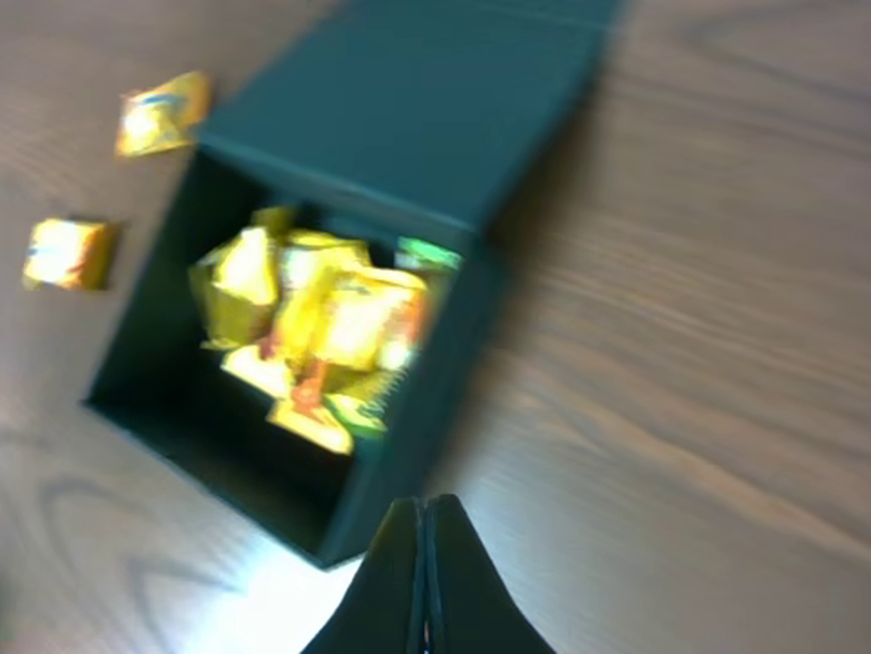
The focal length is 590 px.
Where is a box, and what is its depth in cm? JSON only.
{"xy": [389, 129], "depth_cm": 33.7}
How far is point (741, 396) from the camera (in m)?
0.304
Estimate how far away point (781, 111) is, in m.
0.321
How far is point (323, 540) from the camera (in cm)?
31.3
